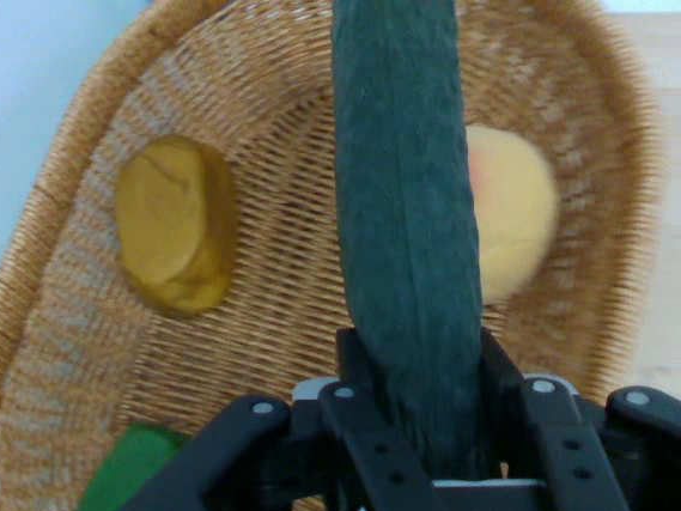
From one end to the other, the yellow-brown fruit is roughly 85 millimeters.
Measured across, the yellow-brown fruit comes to 59 millimeters.
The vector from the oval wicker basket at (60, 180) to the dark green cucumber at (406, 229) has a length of 219 millimeters.
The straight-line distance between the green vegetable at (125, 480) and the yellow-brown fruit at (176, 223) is 115 millimeters.
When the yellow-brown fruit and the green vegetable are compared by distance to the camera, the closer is the green vegetable.
